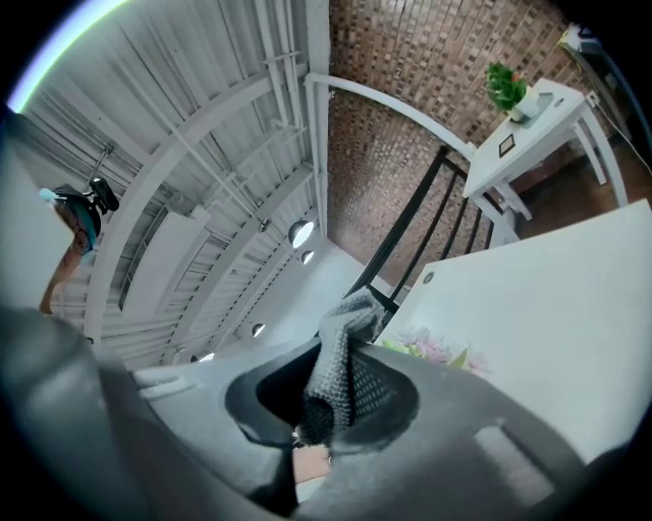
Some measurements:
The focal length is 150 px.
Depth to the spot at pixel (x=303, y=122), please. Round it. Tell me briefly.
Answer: The distance between the lens and the spot at pixel (x=303, y=122) is 165 cm.
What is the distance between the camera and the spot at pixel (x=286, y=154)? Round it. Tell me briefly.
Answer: From the lens, the spot at pixel (x=286, y=154) is about 231 cm away.
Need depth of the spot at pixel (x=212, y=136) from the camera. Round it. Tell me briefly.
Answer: In camera coordinates, the spot at pixel (x=212, y=136) has a depth of 114 cm.
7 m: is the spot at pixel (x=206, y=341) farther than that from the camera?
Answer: No.
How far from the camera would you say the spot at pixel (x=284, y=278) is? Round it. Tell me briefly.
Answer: The z-distance from the camera to the spot at pixel (x=284, y=278) is 497 cm.
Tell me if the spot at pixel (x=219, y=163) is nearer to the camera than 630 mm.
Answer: No.
